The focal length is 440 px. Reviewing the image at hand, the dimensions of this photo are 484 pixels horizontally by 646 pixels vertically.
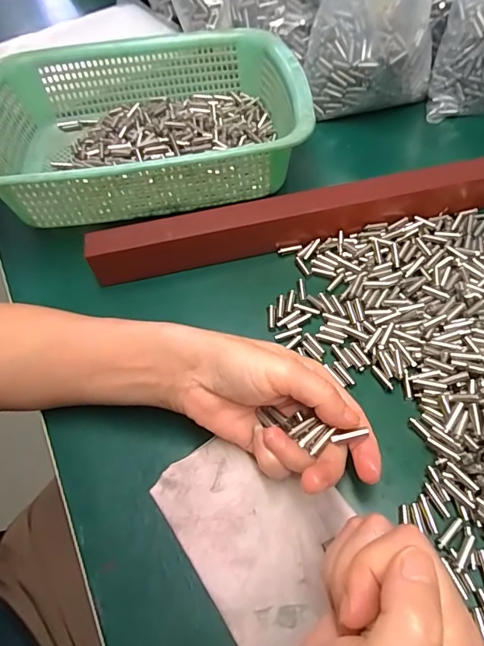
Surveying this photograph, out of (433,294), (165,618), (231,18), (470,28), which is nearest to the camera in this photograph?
(165,618)

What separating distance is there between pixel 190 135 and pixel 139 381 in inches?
10.45

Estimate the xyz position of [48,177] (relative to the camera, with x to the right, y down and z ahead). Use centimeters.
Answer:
(-14.3, -11.0, 33.8)

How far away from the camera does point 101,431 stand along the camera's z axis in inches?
11.88

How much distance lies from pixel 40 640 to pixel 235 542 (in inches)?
10.39

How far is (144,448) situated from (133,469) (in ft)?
0.048

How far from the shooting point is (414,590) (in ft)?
0.454

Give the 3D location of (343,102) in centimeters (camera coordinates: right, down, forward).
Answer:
(11.0, -23.5, 45.2)

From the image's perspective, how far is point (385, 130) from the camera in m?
0.469

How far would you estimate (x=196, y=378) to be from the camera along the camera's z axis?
0.836 feet

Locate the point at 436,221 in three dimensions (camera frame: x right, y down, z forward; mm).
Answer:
(171, -89, 366)

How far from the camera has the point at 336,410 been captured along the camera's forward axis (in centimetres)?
23.6

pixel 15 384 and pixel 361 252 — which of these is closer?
pixel 15 384

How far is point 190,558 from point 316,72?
17.86 inches

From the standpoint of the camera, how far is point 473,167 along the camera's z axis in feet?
1.147

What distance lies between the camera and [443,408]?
0.274 m

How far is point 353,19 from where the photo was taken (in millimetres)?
420

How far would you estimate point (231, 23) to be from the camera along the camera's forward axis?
476 millimetres

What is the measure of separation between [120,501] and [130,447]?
3.3 centimetres

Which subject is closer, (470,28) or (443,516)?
(443,516)

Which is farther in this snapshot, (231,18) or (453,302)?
(231,18)

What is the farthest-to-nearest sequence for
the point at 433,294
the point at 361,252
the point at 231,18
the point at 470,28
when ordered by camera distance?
the point at 231,18
the point at 470,28
the point at 361,252
the point at 433,294

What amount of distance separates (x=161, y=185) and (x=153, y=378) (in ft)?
0.593
